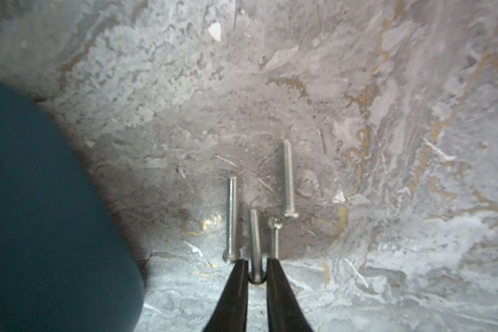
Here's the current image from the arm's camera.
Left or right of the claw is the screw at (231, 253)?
left
